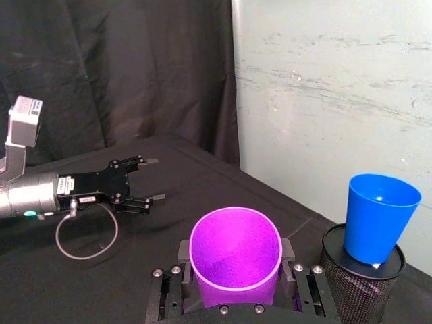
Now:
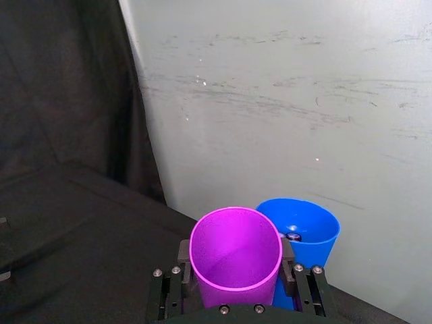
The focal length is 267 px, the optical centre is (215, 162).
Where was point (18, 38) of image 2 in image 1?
[154, 29]
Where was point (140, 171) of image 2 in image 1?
[223, 151]
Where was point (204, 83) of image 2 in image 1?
[298, 78]
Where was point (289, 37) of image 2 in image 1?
[396, 42]
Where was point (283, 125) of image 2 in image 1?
[372, 123]
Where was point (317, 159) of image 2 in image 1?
[403, 160]
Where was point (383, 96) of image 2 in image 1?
out of view
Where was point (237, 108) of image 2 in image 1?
[328, 104]
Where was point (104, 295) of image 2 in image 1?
hidden
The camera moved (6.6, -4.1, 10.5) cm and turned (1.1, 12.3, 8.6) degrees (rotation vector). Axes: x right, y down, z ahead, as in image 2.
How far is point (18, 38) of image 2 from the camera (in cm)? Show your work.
Same point in image 1: (154, 29)
Lens distortion: small
Corrected for the turn = (154, 29) rotated by (-1.1, -12.3, -8.6) degrees = (70, 40)
Parallax in x = 70 - 18 = 52 px
Pixels from centre = 70 - 215 = -145 px
Depth = (focal length * move right - pixels from centre * move ahead) / parallax = (267 * 6.6 - (-145) * 10.5) / 52 = (1762.2 - (-1522.5)) / 52 = 3284.7 / 52 = 63.2 cm
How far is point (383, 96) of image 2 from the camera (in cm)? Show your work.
Same point in image 1: out of view, so can't triangulate
Depth: about 45.4 cm
